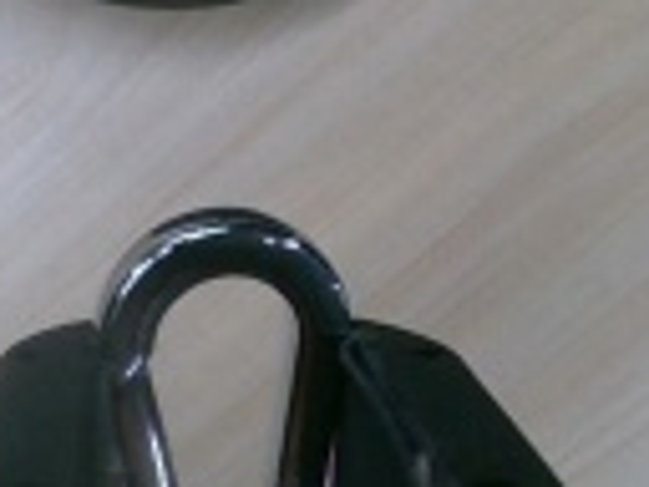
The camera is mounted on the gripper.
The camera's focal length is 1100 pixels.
Input: Work out how far the point at 514,68 is from the camera's viewpoint. I need it in mm. Reply in plain English.
Output: Close to 264 millimetres.
Input: Is a shiny metal snap hook visible?
Output: yes
Input: Let me know the depth of the point at 392,352. I need it in mm. Reply in plain English.
Output: I'd estimate 104 millimetres.
